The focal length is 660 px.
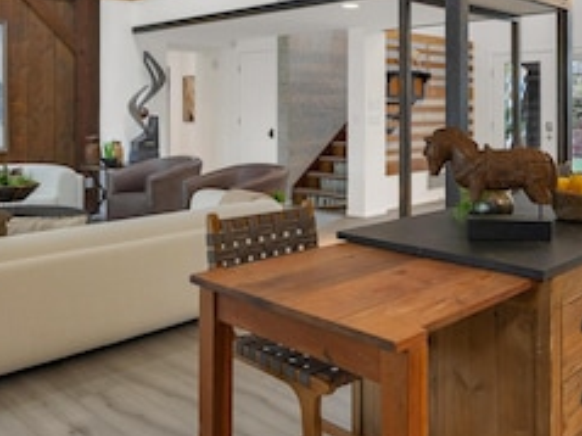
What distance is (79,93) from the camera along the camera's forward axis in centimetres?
797

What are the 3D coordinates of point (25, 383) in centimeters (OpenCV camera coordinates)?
(-124, 75, 339)

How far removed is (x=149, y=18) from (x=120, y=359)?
18.6ft

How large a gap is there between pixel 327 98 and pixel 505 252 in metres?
7.26

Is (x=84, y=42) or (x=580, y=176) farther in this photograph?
(x=84, y=42)

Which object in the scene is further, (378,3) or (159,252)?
(378,3)

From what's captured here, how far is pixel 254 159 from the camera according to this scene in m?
9.25

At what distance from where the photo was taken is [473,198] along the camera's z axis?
2170 mm

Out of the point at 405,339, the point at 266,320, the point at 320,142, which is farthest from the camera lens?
the point at 320,142

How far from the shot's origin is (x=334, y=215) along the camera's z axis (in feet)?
26.5

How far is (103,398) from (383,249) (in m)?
1.69

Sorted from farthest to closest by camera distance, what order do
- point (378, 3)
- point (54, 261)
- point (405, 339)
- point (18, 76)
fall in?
point (18, 76)
point (378, 3)
point (54, 261)
point (405, 339)

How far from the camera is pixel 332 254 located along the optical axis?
6.94ft

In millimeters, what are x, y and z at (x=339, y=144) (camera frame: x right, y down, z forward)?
(693, -1033, 8931)

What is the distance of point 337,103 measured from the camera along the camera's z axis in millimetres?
8966

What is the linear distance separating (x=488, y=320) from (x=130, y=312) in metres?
2.24

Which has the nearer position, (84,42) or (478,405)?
(478,405)

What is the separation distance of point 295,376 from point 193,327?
239 centimetres

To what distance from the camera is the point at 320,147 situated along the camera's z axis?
889cm

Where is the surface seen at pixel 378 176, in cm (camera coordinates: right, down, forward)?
(105, -52, 769)

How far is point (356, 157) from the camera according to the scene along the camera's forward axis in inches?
300

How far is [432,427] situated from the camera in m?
2.17

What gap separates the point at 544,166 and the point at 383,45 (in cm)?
576
